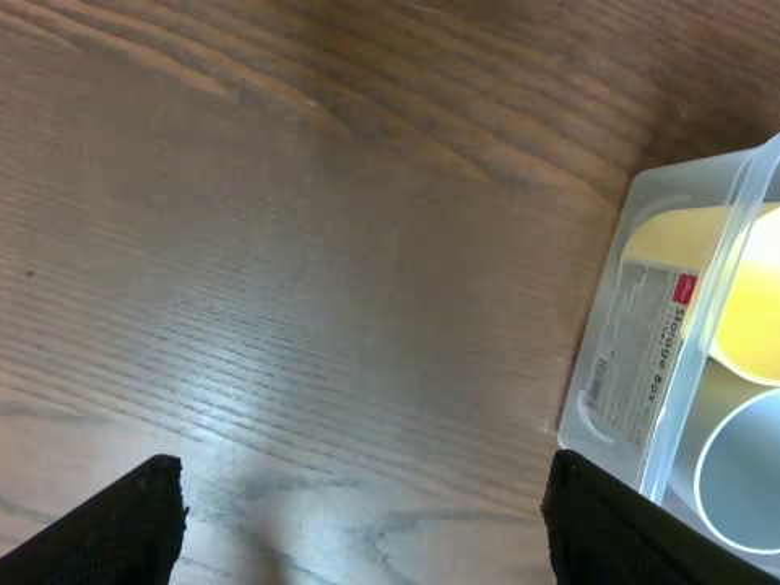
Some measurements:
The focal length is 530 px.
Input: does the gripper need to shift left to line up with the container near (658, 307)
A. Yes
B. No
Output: B.
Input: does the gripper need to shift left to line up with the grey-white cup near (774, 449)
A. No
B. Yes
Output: A.
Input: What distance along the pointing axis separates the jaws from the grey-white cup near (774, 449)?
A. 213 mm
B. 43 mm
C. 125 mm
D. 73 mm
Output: C.
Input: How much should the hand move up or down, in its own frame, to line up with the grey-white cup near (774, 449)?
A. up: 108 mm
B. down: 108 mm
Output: B.
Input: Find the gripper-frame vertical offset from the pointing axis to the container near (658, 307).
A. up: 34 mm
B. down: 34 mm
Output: B.
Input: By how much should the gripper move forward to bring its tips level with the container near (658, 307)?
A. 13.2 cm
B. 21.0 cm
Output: A.
